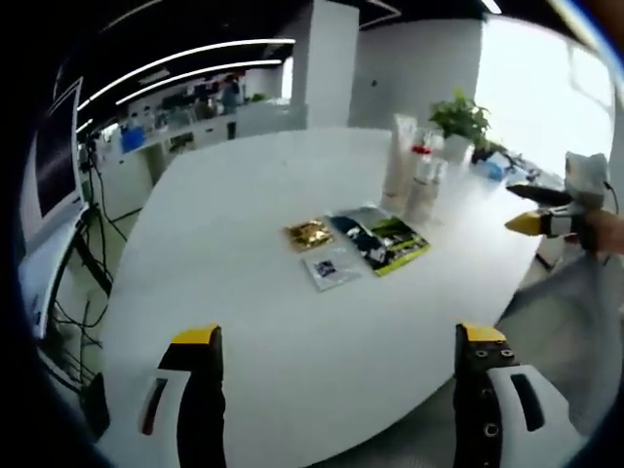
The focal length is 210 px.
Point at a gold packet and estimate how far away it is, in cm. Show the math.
Position in the image: (310, 234)
Endpoints: (290, 240), (327, 229)
Apparent size = sqrt((327 - 290)^2 + (240 - 229)^2) = 39 px
Physical size: about 6.4 cm
Distance from the camera = focal length * physical size / apparent size = 210 * 6.4 / 39 = 34.5 cm
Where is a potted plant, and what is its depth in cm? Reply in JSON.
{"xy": [460, 119], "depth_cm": 73.6}
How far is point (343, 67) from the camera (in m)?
2.067
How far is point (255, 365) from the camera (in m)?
0.167
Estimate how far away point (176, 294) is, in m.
0.214
